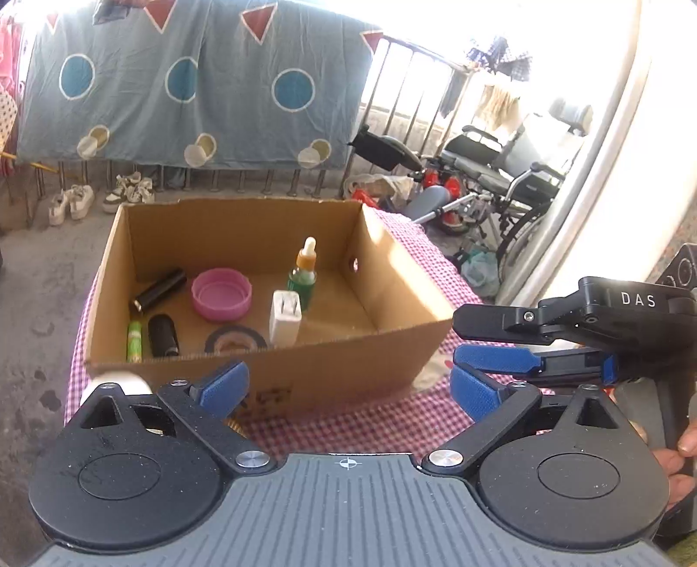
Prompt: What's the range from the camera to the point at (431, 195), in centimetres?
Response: 116.1 cm.

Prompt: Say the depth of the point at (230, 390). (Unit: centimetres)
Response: 11.2 cm.

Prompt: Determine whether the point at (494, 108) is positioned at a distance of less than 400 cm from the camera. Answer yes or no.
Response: Yes.

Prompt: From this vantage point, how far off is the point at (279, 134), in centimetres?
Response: 140.2 cm.

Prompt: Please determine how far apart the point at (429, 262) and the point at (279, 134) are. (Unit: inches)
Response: 46.4 in.

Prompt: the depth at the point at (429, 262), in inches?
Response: 22.0 in.

